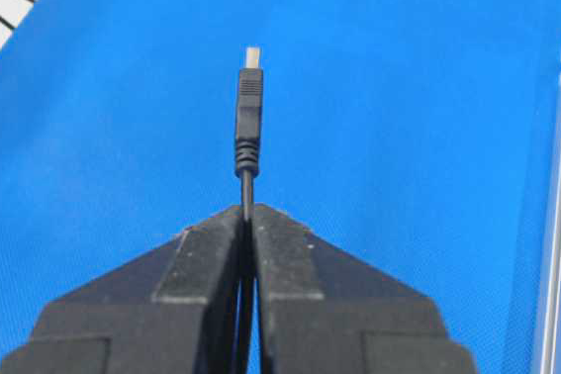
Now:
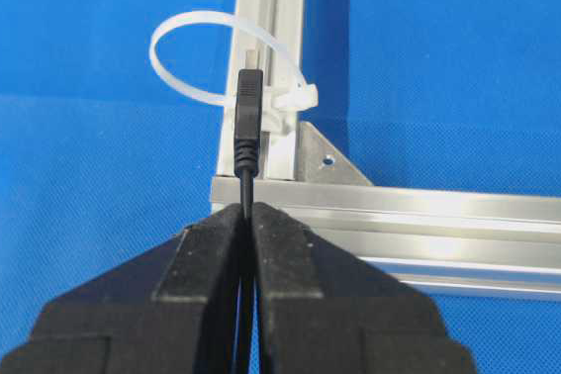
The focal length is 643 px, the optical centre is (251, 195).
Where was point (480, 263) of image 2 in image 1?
out of view
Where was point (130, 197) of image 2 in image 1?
out of view
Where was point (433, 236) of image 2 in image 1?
out of view
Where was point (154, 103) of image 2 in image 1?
out of view
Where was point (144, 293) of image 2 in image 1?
on the gripper
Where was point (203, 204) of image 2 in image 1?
out of view
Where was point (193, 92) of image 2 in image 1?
out of view
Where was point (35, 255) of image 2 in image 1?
out of view
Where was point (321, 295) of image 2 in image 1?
on the gripper
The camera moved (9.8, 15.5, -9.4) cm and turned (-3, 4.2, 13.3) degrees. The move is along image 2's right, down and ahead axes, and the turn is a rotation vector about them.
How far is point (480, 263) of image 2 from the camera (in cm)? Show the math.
Match in image 1: out of view, so can't triangulate
Depth ≈ 22.2 cm
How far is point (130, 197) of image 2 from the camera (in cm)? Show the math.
Match in image 1: out of view, so can't triangulate
Depth ≈ 26.5 cm
